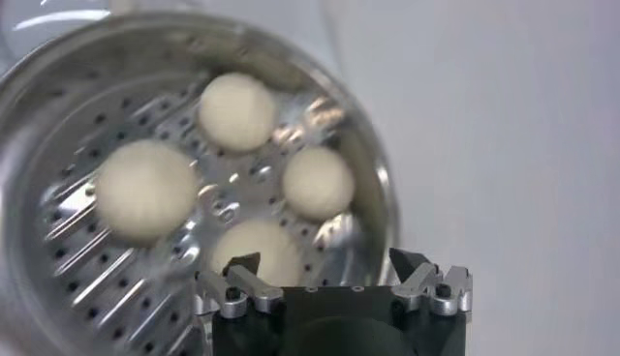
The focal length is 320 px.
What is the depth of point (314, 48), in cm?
64.0
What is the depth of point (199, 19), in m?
0.277
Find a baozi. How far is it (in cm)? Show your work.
Location: (319, 182)
Opposite edges: (298, 153), (337, 214)
Size in pixels = √((337 − 298)² + (214 − 153)²) = 72 px
Actual size ≈ 7.0 cm
Depth = focal length × actual size / size in pixels = 320 × 7.0 / 72 = 31.1 cm
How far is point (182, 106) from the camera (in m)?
0.316
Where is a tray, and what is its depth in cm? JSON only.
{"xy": [107, 276], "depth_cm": 23.5}
